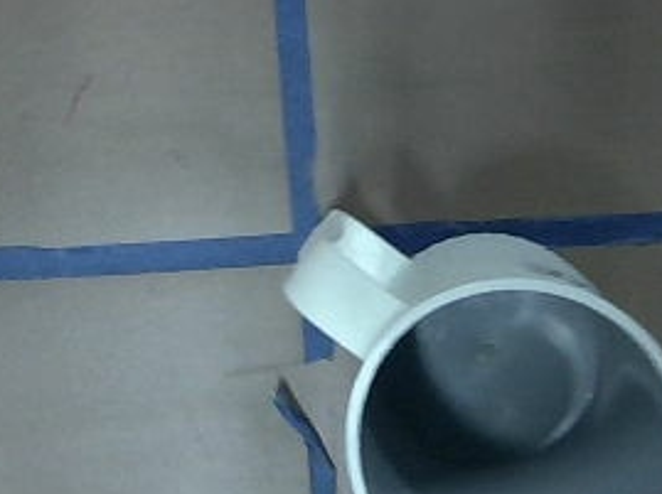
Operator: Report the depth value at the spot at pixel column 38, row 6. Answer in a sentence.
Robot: Measured from the camera, the spot at pixel column 38, row 6 is 361 millimeters away.
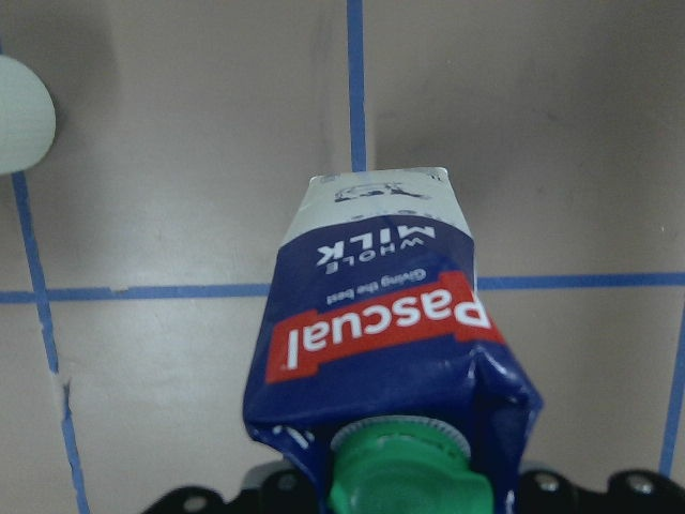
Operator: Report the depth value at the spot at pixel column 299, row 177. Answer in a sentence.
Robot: Measured from the camera, the spot at pixel column 299, row 177 is 347 millimeters away.
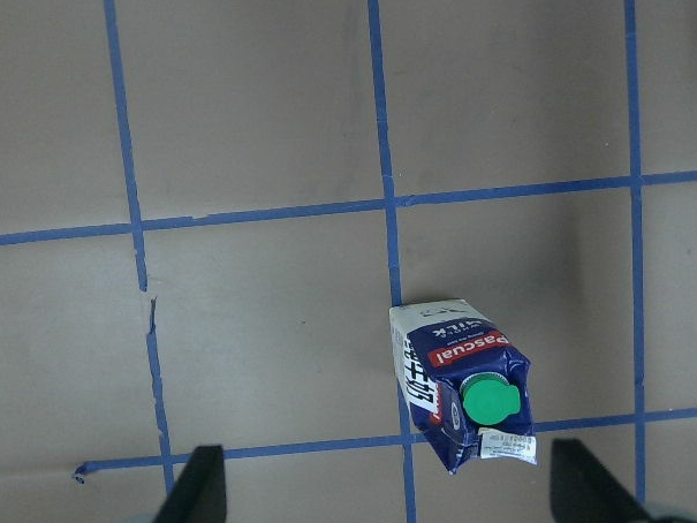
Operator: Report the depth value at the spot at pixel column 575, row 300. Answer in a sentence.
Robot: Measured from the camera, the spot at pixel column 575, row 300 is 532 millimeters away.
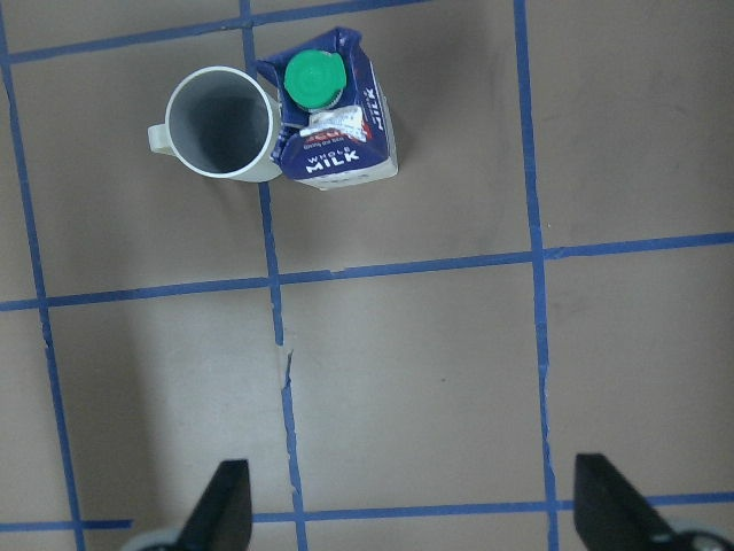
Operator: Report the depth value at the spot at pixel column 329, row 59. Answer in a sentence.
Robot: Measured from the camera, the spot at pixel column 329, row 59 is 294 millimeters away.
